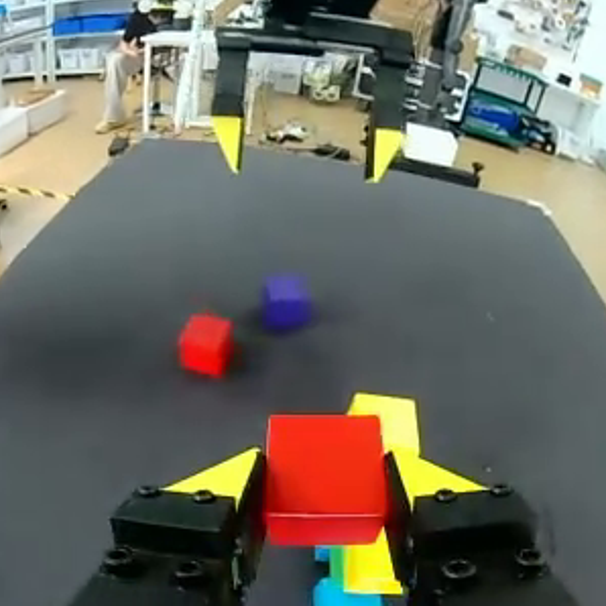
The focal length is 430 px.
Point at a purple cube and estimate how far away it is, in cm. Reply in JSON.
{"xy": [289, 308], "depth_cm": 34.4}
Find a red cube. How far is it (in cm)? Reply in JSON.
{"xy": [324, 460], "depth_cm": 10.3}
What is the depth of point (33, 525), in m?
0.183
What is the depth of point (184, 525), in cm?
6.2
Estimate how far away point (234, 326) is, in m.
0.347
